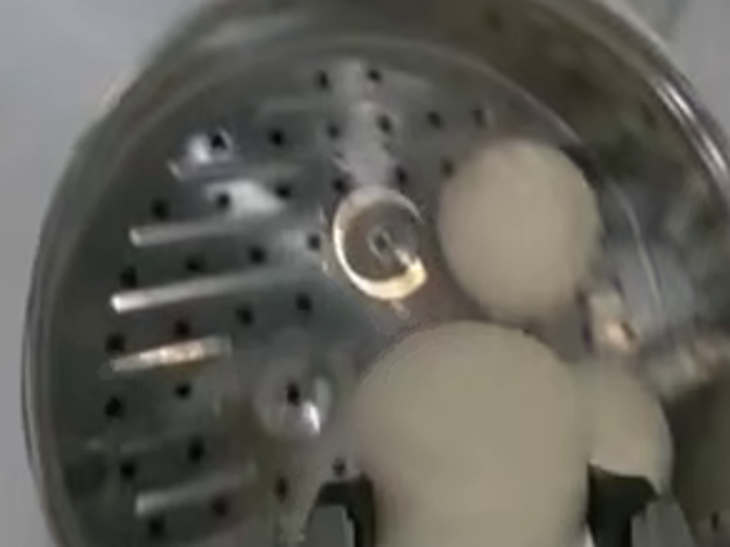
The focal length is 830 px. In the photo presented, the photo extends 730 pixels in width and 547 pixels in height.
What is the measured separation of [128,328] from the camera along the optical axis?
314mm

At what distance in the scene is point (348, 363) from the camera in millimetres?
343

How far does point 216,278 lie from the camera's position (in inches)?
12.97

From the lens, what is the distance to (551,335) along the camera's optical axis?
1.212 feet

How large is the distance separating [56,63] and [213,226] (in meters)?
0.20

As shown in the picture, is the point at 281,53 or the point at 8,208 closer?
the point at 281,53

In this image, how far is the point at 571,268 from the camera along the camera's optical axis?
34.2 cm

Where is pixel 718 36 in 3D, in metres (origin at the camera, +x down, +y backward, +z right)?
(-0.189, -0.638, 0.282)

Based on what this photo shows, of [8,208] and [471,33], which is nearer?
[471,33]

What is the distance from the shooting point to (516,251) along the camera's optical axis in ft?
1.11

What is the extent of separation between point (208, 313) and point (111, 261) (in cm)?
4.0

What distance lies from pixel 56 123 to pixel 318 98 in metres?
0.18

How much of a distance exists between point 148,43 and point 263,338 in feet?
0.76

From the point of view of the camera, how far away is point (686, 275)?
1.212ft

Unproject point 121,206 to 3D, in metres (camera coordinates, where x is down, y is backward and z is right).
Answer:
(-0.025, -0.319, -0.090)

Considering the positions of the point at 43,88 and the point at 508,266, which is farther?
the point at 43,88

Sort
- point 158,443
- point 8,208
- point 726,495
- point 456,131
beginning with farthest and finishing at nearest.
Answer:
point 8,208, point 456,131, point 726,495, point 158,443

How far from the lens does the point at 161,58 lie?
27.1cm

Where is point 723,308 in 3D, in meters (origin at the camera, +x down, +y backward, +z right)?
(0.016, -0.361, 0.164)

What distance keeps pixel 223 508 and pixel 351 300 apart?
0.10 m

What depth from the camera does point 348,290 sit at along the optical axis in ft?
1.14

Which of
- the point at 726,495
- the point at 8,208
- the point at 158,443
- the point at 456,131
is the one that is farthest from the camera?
the point at 8,208

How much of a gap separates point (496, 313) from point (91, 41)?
279mm
